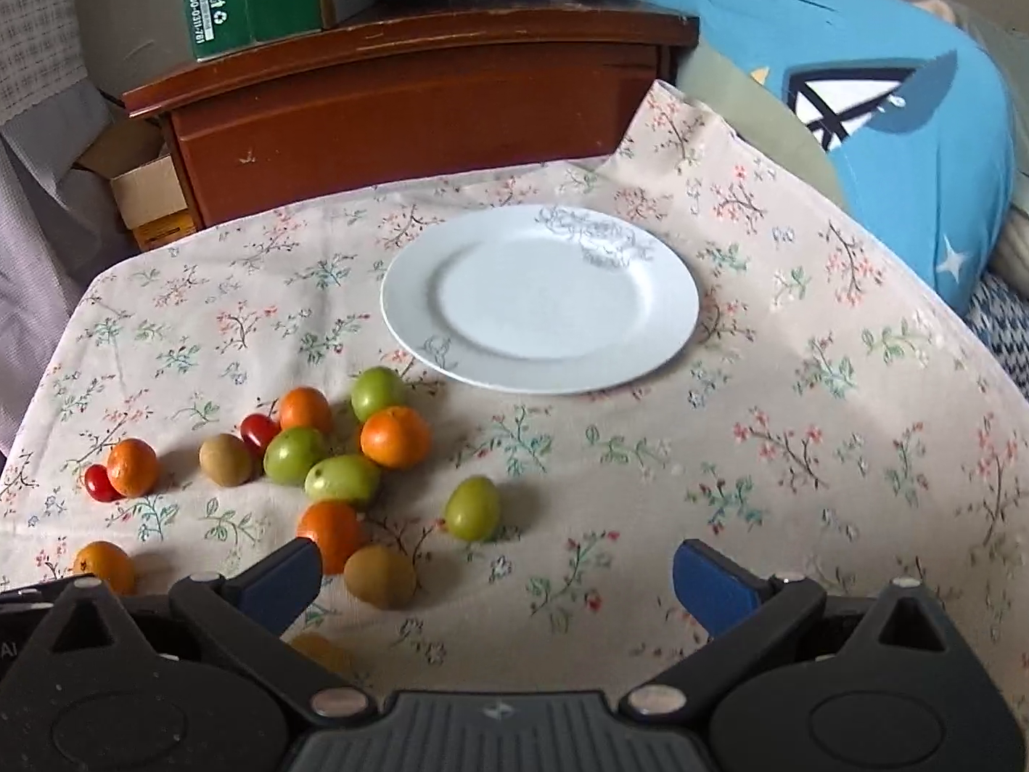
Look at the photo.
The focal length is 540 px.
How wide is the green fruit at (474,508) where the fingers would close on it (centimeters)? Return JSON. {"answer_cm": 2.5}
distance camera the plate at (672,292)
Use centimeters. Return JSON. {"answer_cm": 33.8}
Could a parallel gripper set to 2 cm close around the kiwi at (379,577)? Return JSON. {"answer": false}
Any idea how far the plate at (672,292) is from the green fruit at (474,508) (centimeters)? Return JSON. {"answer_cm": 20.6}
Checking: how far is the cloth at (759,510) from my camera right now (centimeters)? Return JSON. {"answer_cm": 23.7}
